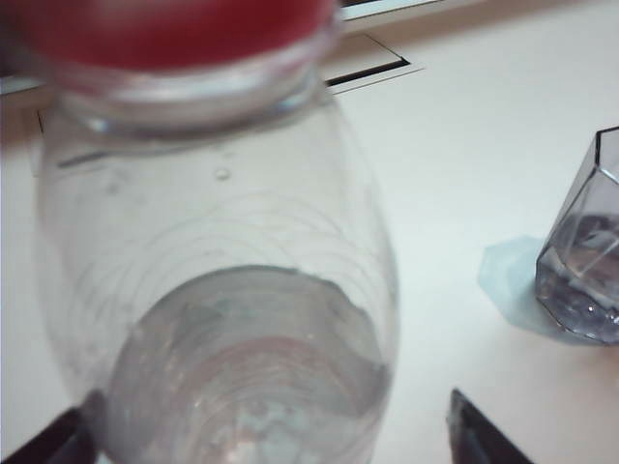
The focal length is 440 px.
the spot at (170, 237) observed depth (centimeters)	28.9
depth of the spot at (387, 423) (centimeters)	22.1
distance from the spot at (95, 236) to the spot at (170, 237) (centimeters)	5.3
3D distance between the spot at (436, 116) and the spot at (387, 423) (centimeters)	30.1
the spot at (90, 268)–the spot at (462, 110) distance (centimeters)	35.3
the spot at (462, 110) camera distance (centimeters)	43.0
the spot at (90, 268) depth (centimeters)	27.7
